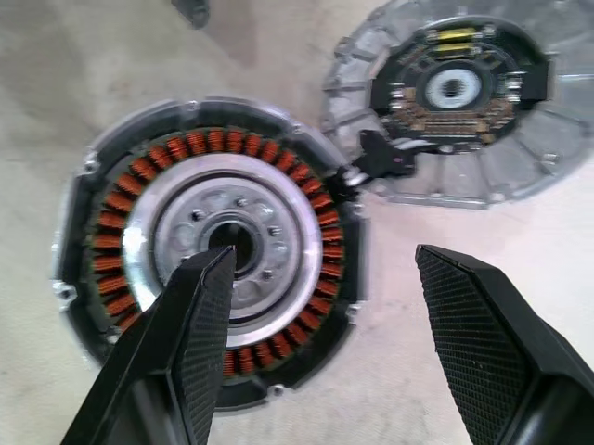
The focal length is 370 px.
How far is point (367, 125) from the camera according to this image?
0.129 metres

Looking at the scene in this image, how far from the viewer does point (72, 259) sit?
3.99 inches

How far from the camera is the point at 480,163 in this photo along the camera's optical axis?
0.112 metres

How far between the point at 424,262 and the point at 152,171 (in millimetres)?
86

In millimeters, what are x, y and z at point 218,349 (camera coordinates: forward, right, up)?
(87, -18, -31)

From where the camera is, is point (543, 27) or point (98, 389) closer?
point (98, 389)

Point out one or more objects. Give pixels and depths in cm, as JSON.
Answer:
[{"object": "motor housing", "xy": [79, 279], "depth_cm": 10.3}]

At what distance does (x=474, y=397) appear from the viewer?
0.072 m

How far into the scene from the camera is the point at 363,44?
13.8 centimetres

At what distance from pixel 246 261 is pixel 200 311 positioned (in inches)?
1.90

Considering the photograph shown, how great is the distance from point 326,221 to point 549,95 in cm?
7.7

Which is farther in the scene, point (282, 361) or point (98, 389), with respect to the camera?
point (282, 361)

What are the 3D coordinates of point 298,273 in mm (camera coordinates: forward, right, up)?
(119, 2, -17)

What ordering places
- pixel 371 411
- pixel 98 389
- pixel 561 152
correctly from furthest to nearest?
1. pixel 371 411
2. pixel 561 152
3. pixel 98 389

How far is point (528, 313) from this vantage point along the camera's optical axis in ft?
0.216

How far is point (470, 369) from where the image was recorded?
0.242ft

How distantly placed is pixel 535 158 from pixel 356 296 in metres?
0.067

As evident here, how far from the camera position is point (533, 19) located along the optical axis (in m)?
0.116
